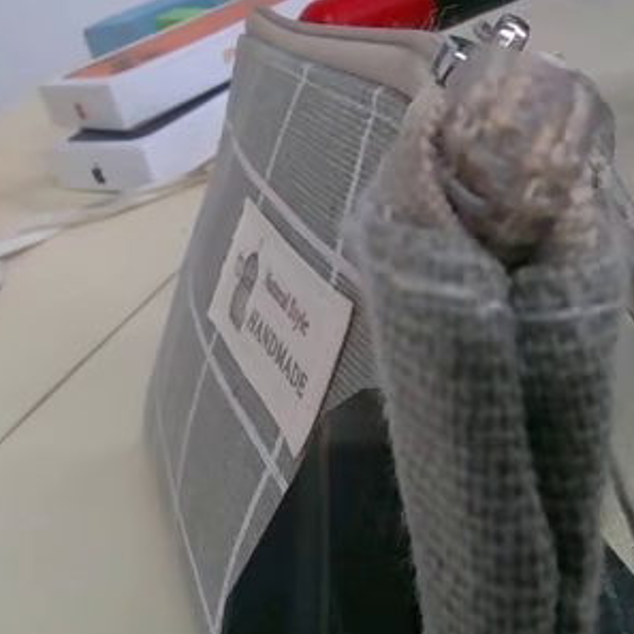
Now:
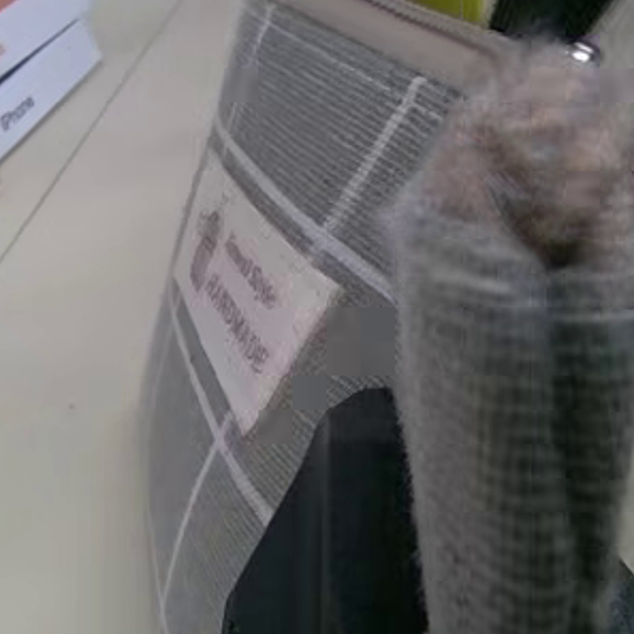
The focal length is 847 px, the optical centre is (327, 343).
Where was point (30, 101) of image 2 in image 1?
hidden
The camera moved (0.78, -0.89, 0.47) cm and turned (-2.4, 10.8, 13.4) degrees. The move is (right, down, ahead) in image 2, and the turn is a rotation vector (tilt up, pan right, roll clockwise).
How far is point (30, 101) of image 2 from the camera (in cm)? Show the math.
Match in image 1: hidden, so can't triangulate
Estimated depth ≈ 47.1 cm
